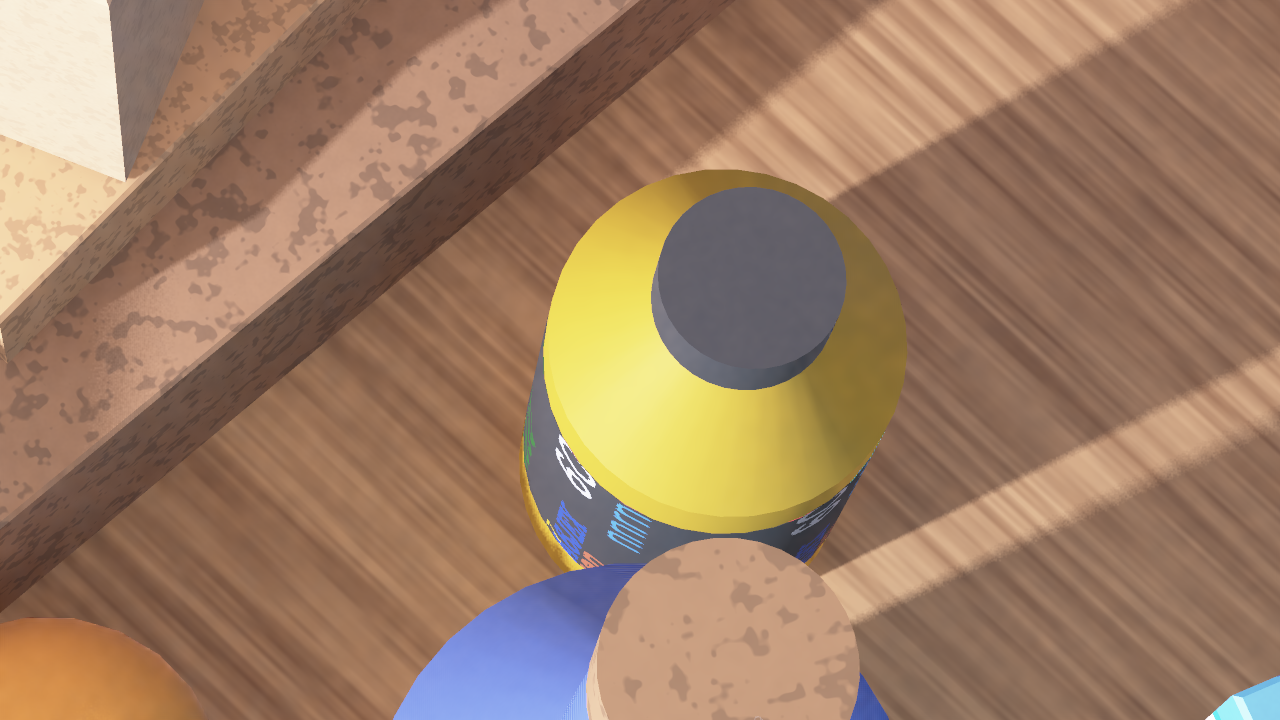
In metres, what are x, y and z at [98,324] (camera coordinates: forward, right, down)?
(0.760, -0.093, -0.006)

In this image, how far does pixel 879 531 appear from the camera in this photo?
82.0 centimetres

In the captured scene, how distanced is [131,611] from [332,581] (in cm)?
3.7

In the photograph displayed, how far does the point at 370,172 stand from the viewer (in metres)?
0.77

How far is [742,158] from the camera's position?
0.84 metres

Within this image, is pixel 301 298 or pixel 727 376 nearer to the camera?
pixel 727 376

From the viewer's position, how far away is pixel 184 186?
2.518ft

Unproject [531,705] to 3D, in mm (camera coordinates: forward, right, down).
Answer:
(576, -14, 45)

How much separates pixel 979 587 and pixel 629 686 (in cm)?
32.4

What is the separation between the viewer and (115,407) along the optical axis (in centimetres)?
75.6

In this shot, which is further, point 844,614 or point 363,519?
point 363,519

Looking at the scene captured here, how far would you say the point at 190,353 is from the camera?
760 mm

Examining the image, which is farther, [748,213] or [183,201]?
[183,201]

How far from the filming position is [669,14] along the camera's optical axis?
812 millimetres

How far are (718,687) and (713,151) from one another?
1.126 ft

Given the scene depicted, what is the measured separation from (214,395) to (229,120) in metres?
0.06

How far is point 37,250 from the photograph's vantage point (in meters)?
0.73
